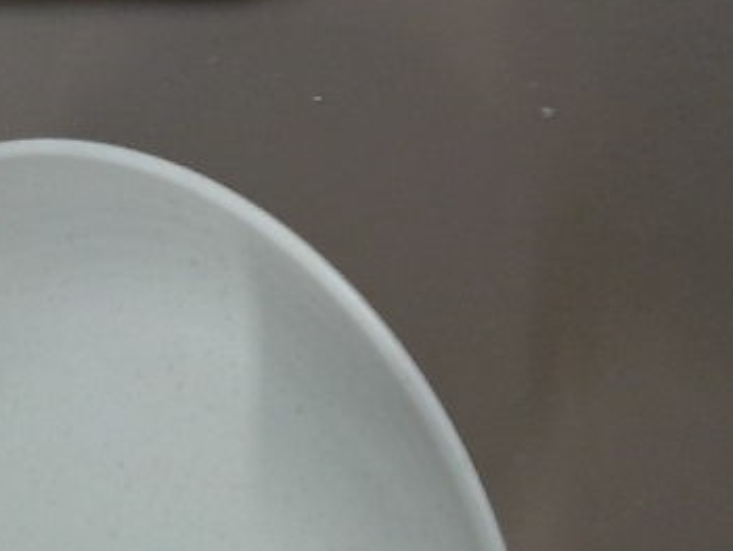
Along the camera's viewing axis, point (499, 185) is 287 millimeters out.
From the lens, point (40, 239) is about 208 millimeters away.
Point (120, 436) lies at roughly 208 millimeters from the camera.
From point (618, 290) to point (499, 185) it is 48 millimeters.
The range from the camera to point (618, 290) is 269 millimeters.
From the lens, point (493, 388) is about 286 millimeters away.
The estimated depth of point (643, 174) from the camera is 266 millimeters.
